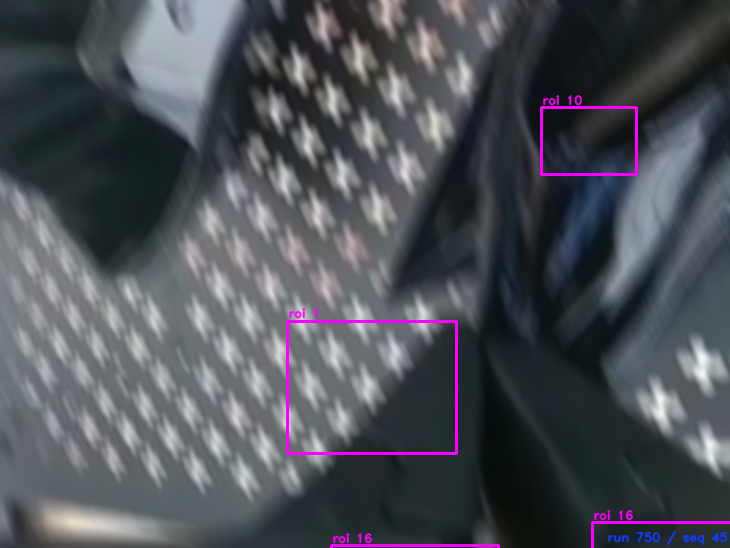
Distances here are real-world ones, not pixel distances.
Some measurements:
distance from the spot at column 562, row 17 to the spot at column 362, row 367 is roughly 11 centimeters
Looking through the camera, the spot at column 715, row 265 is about 11 centimeters away.
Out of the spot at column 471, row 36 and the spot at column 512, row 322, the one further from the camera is the spot at column 471, row 36.
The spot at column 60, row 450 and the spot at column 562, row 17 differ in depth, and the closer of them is the spot at column 562, row 17.
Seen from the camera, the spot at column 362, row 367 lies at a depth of 20 centimeters.
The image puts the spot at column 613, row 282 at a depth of 11 centimeters.
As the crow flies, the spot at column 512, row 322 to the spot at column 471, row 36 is 8 centimeters.
